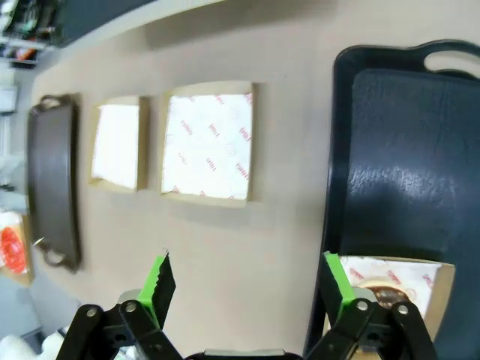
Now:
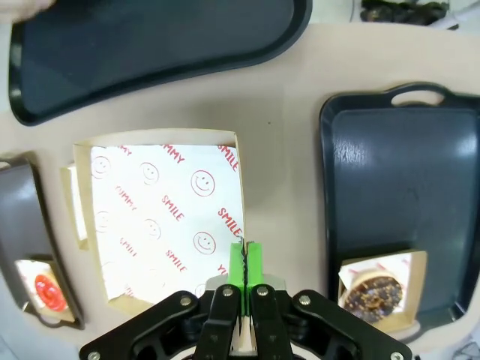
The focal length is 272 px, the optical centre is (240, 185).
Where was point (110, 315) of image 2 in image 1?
[103, 264]
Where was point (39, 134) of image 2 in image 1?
[86, 78]
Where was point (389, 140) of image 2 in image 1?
[422, 111]
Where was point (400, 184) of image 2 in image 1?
[433, 170]
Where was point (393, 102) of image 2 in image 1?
[427, 65]
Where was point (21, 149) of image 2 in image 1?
[70, 91]
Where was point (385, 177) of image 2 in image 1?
[413, 156]
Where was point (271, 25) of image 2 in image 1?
out of view
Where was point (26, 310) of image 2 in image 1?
[37, 245]
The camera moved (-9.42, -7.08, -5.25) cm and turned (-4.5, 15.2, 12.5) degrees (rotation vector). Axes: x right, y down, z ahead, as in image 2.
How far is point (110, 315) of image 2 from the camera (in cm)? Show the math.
Match in image 1: (103, 264)
Lens distortion: too large to triangulate
Depth ≈ 46.7 cm
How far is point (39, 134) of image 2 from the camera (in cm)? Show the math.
Match in image 1: (86, 78)
Lens distortion: too large to triangulate
Depth ≈ 39.4 cm
